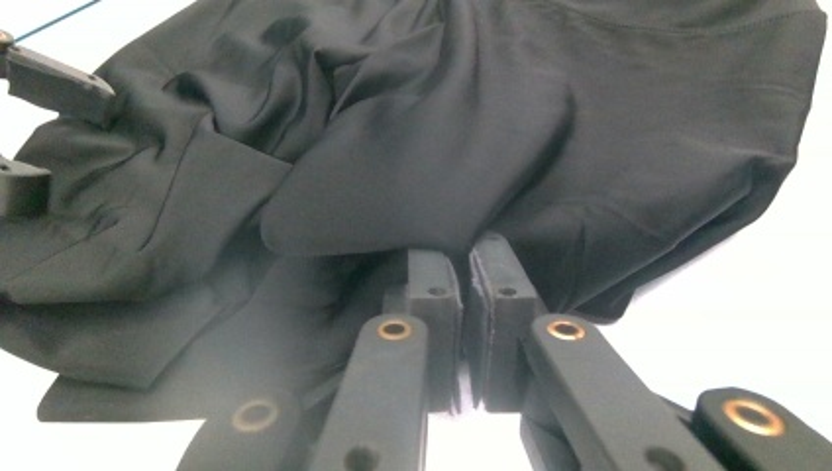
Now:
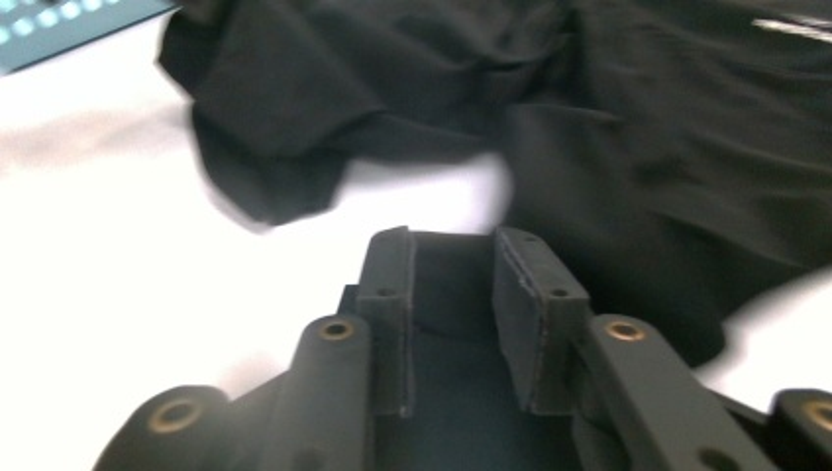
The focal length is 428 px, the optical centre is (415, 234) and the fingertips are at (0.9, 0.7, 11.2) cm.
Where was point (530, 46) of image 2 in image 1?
[392, 34]
